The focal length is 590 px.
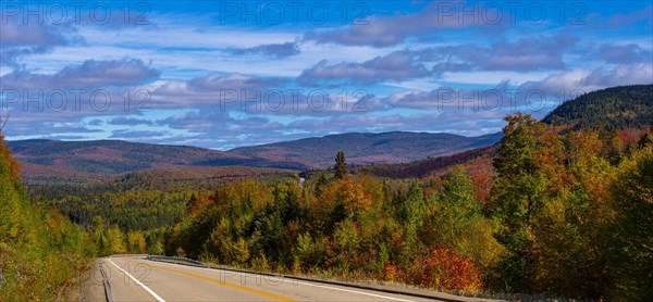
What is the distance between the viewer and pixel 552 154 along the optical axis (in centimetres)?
7856

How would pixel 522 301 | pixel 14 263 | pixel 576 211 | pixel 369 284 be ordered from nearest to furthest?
1. pixel 522 301
2. pixel 369 284
3. pixel 14 263
4. pixel 576 211

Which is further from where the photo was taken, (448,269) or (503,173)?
(503,173)

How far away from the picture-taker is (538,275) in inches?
1617

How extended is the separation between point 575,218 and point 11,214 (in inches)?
1789

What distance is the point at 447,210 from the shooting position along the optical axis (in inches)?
2327

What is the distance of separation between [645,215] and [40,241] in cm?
6237

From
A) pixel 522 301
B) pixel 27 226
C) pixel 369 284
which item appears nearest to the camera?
pixel 522 301

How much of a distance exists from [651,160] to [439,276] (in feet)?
46.1

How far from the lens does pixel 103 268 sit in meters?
49.9

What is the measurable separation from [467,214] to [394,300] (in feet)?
208

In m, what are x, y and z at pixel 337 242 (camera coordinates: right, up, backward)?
(1.49, -12.03, -76.75)

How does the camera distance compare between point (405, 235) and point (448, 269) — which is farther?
point (405, 235)

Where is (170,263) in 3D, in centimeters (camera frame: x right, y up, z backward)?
(-1573, -1134, -5909)

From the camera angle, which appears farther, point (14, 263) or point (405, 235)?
point (405, 235)

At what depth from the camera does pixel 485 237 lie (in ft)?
179

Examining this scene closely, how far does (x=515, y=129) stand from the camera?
6538 cm

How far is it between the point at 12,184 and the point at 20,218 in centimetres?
1463

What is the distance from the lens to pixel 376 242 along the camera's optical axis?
75.4 m

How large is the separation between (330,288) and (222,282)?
615cm

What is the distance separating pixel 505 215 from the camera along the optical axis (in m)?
59.5

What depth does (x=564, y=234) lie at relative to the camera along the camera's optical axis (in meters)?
39.8

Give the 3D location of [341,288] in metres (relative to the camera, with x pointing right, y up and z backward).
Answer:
(0.54, -5.05, -21.53)
